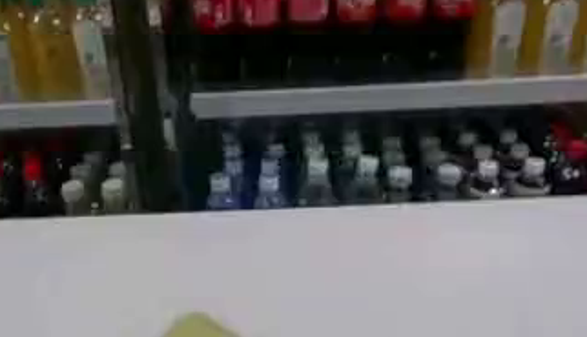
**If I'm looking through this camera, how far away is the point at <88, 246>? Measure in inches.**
16.6

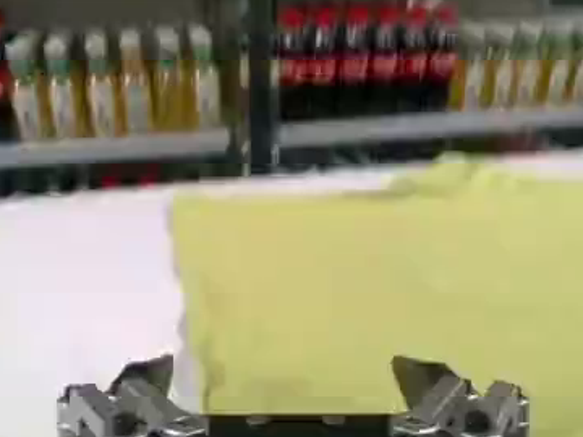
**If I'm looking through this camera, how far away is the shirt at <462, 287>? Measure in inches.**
17.3

